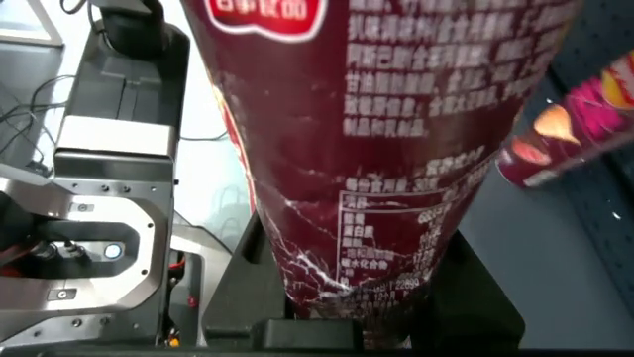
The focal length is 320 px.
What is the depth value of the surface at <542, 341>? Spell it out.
Thirty-one centimetres.

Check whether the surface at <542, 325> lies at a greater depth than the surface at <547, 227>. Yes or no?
No.

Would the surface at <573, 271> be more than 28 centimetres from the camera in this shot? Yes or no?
Yes.

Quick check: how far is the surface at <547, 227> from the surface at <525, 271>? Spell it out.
Seven centimetres.

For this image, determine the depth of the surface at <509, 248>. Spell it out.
Thirty-five centimetres.

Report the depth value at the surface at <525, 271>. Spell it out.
Thirty-four centimetres.

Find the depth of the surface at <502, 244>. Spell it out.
Thirty-five centimetres.

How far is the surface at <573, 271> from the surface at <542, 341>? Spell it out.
Ten centimetres.

